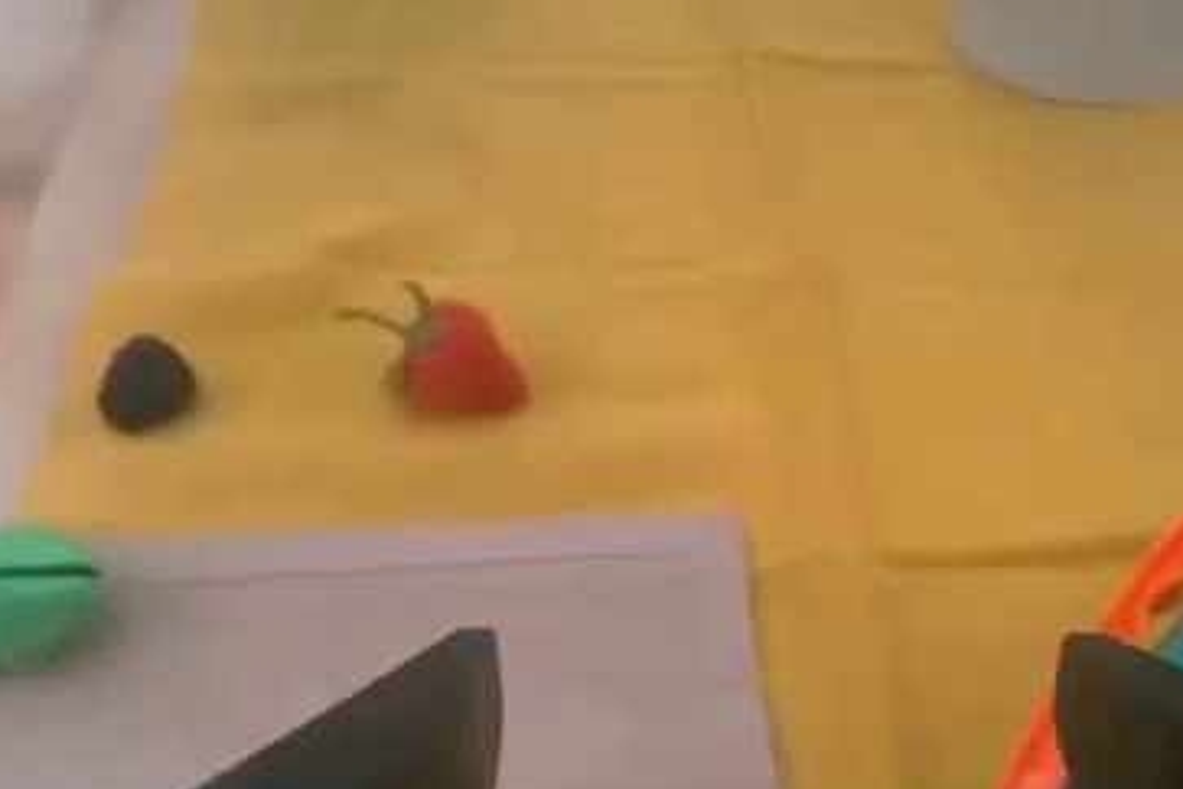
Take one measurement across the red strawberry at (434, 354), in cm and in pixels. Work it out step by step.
Actual span ≈ 3.2 cm
Opposite edges: (395, 386), (484, 315)
Span in the image = √((484 - 395)² + (386 - 315)²) = 114 px
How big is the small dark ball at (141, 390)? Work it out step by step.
Actual span ≈ 2.7 cm
Opposite edges: (109, 423), (179, 353)
Span in the image = √((179 - 109)² + (423 - 353)²) = 99 px
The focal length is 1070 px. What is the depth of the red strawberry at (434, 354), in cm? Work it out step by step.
Depth = focal length × actual span / span in the image = 1070 × 3.2 / 114 = 30.0 cm
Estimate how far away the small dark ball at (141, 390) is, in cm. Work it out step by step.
Depth = focal length × actual span / span in the image = 1070 × 2.7 / 99 = 29.2 cm
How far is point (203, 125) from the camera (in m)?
0.383
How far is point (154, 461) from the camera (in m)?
0.292
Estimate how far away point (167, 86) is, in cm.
40.0
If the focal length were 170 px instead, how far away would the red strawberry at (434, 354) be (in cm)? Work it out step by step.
Depth = focal length × actual span / span in the image = 170 × 3.2 / 114 = 4.8 cm
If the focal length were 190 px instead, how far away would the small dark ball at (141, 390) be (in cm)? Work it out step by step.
Depth = focal length × actual span / span in the image = 190 × 2.7 / 99 = 5.2 cm
